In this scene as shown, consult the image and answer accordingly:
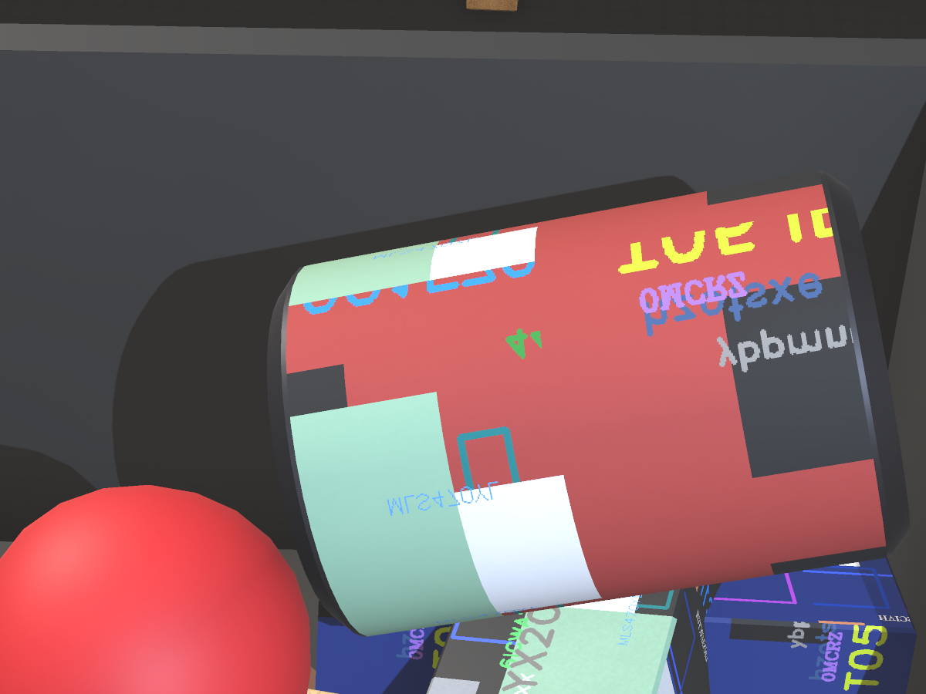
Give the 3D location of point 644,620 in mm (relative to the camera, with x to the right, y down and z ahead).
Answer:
(36, 54, 382)

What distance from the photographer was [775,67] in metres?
0.445

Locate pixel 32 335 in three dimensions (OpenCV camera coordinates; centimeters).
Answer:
(-11.3, -0.3, 50.9)

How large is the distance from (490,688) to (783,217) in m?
0.109

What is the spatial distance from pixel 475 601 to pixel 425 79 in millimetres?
143

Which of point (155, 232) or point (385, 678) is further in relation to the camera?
point (155, 232)

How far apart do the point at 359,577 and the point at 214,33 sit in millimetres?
159

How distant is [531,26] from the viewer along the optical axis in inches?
100.06

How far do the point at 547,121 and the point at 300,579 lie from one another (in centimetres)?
16.5

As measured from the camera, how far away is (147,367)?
0.515 meters

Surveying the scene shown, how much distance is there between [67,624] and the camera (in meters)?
0.314

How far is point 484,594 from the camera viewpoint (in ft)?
1.176

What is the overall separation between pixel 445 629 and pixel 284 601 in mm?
77

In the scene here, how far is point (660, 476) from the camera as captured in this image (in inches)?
13.36

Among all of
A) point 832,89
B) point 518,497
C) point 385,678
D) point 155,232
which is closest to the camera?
point 518,497

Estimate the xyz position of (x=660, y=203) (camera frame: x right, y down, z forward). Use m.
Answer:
(0.037, -0.027, 0.364)

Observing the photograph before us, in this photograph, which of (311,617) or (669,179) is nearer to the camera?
(669,179)

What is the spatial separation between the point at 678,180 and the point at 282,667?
0.187 meters

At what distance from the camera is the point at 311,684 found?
491mm

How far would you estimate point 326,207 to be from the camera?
0.477m

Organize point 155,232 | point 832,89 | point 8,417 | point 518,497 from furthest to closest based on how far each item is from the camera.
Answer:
point 8,417
point 155,232
point 832,89
point 518,497

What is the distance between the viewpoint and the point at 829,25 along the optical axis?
253.6 cm
